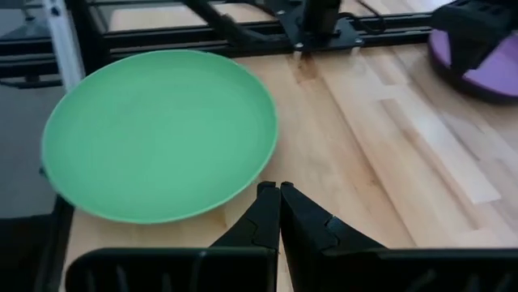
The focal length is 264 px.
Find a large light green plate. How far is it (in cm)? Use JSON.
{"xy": [158, 133], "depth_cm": 32.9}
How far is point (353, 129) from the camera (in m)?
0.362
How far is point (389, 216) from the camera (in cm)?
28.7
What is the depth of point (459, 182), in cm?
31.8
